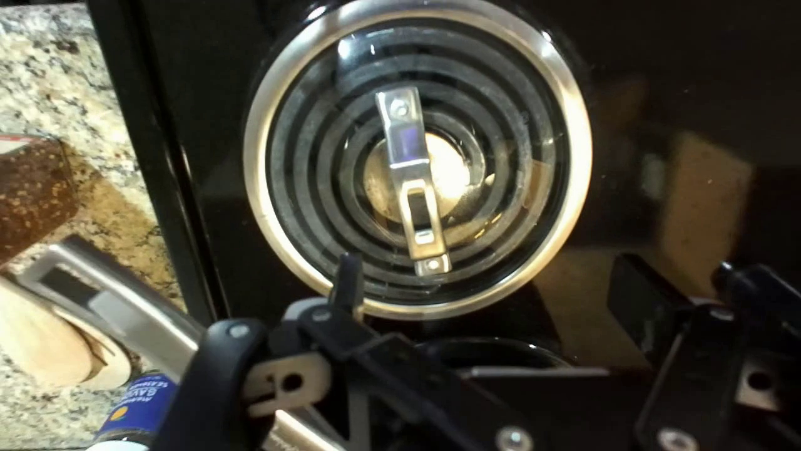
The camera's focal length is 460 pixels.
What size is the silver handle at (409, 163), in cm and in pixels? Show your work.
Actual size ≈ 9.8 cm
Opposite edges: (395, 89), (432, 274)
Apparent size = √((432 - 395)² + (274 - 89)²) = 189 px
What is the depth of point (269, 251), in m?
0.272
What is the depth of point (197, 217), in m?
0.259
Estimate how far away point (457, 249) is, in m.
0.258
